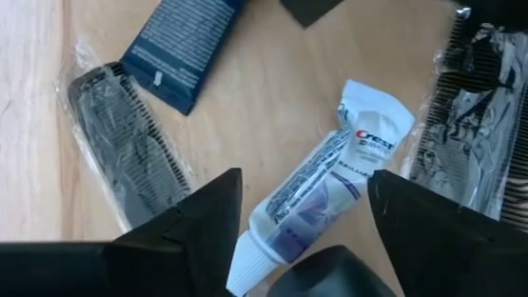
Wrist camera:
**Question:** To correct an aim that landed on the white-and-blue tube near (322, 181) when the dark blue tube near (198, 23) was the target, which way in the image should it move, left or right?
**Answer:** left

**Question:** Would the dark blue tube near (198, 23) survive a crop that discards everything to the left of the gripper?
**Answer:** no

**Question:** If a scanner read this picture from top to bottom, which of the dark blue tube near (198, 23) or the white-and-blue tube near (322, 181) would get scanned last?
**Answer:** the white-and-blue tube

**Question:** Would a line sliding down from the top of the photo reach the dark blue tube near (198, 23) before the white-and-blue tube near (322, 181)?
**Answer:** yes

